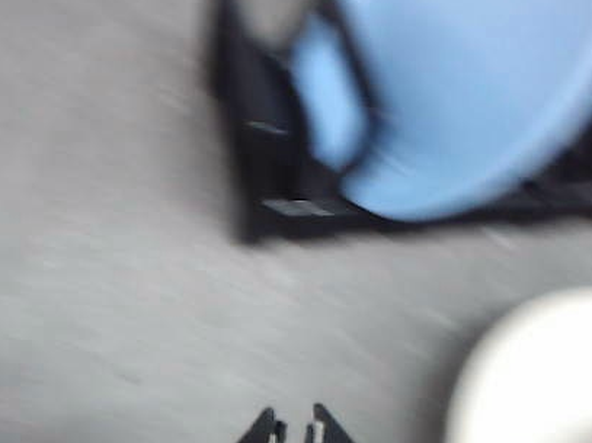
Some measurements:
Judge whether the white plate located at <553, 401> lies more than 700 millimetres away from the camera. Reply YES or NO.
NO
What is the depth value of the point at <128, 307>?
289 millimetres
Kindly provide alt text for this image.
Blurred close view of blue and white rounded items and a black object on a grey surface.
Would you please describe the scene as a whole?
A plain grey surface fills much of the view, which is blurred. At the upper right, a light blue rounded item and a narrower light blue shape appear with a black object, and a white rounded item is cut off at the lower right. The dark tips of a gripper are visible at the bottom edge.
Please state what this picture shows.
The picture is a blurred view of a grey surface with a light blue rounded item on a black object and a white rounded item, while dark gripper tips appear at the bottom edge.
